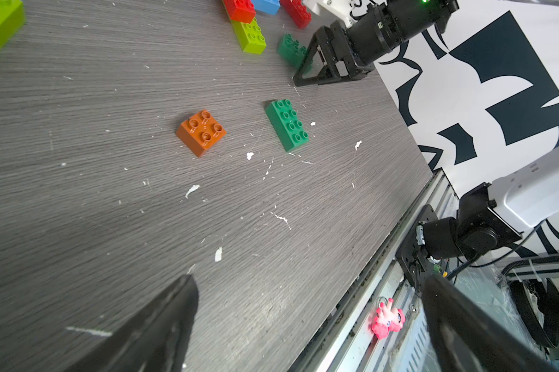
Question: Would a rule saying the gripper must be to the left of the lime green brick @ (248, 32), in the camera's view, be satisfied?
Answer: no

Question: Towing the lime green brick @ (248, 32) and the orange-brown square brick @ (199, 132) away from the lens together, is the lime green brick @ (248, 32) the trailing one?
Answer: no

